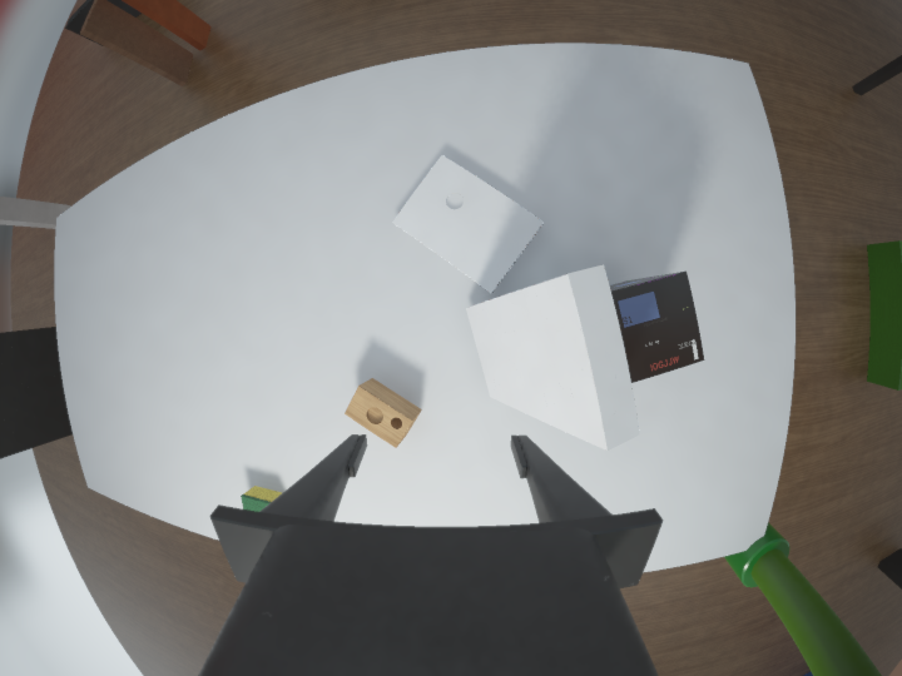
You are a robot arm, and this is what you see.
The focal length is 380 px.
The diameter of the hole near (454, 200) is 1.9 centimeters.
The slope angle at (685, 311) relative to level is 0 degrees.
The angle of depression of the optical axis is 79 degrees.
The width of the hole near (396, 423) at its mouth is 1.3 centimeters.
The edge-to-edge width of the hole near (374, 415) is 1.9 centimeters.
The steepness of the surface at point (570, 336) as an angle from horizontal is 68 degrees.
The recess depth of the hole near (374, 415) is 0.6 centimeters.
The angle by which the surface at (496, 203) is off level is 0 degrees.
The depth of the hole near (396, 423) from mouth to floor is 1.4 centimeters.
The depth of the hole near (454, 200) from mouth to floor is 0.4 centimeters.
